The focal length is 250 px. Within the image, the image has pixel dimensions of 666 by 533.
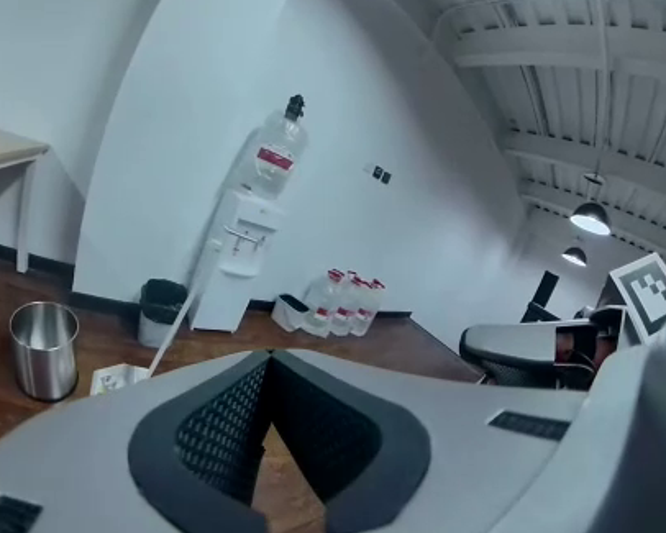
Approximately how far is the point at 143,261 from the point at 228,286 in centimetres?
48.8

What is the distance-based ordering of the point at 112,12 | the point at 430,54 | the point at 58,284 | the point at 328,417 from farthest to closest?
the point at 430,54 → the point at 58,284 → the point at 112,12 → the point at 328,417

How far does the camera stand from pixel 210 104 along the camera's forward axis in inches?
34.04

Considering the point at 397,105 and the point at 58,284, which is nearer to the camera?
the point at 58,284

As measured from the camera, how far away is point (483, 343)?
0.194 m

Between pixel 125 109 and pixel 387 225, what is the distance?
2227mm

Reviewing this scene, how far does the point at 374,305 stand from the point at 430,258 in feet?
4.035

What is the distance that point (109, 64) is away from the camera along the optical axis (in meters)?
0.621

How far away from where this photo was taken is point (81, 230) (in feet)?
2.472

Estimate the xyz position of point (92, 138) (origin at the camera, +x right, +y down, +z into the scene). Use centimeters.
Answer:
(-118.4, -61.0, 74.9)

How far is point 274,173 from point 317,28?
41.77 inches

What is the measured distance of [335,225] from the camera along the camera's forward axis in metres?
1.982

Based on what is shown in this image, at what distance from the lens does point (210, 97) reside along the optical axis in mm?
850

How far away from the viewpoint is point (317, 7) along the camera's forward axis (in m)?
1.081

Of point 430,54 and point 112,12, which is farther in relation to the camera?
point 430,54

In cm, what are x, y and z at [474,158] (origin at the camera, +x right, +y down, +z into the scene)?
(190.1, -130.7, 293.2)

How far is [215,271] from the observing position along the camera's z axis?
1.231 m

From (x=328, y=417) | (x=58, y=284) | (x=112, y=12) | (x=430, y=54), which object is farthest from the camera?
(x=430, y=54)

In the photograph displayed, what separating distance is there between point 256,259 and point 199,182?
55.4cm

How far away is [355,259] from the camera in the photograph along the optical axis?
2311mm

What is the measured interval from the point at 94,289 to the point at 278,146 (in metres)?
1.246

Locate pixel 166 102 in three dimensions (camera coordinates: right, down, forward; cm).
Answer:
(-69.3, -69.8, 74.5)

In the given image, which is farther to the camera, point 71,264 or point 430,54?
point 430,54
